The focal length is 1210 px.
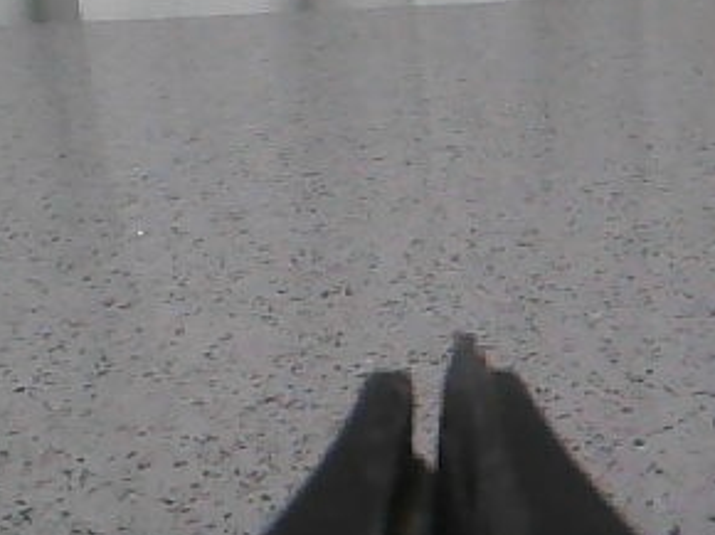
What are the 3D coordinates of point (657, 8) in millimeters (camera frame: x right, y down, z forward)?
(170, -147, 671)

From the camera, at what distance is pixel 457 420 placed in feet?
0.373

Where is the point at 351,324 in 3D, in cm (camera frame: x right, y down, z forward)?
(-0.2, 1.6, 35.0)

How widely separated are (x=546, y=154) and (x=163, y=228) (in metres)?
0.150

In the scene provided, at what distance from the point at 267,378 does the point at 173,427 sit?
0.096ft

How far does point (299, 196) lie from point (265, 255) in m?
0.054

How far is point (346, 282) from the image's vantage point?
14.80 inches

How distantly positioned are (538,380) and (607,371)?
1.9cm

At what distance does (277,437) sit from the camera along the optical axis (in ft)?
0.981

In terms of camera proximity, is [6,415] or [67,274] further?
[67,274]

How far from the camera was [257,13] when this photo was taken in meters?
0.721

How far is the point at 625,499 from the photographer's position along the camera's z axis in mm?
264

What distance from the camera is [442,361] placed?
0.325 meters

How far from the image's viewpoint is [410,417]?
11.2 cm

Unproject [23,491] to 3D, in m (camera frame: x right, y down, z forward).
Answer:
(-0.076, 0.051, 0.289)

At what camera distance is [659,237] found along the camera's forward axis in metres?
0.387

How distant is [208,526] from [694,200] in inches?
8.65

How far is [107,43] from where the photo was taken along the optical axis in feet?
2.257

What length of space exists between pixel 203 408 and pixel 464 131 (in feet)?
0.724
